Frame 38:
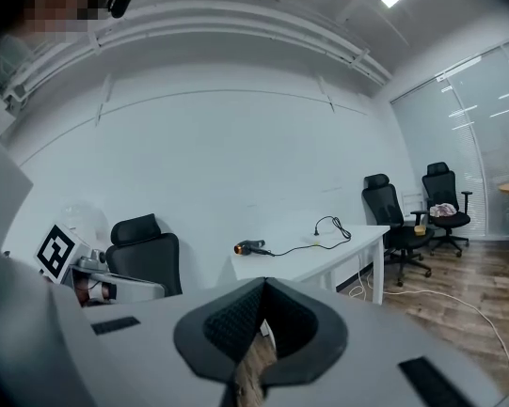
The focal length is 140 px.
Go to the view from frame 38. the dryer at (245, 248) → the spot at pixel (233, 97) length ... 126.6cm
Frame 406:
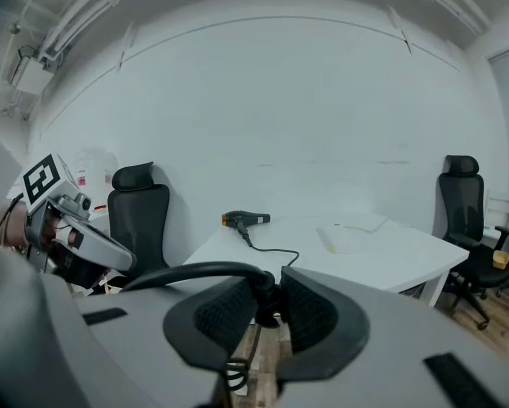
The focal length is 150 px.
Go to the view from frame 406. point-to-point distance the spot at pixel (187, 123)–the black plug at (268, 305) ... 100.4cm
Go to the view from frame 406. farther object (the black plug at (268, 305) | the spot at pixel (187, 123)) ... The spot at pixel (187, 123)
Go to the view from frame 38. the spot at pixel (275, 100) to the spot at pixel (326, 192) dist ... 104.2cm
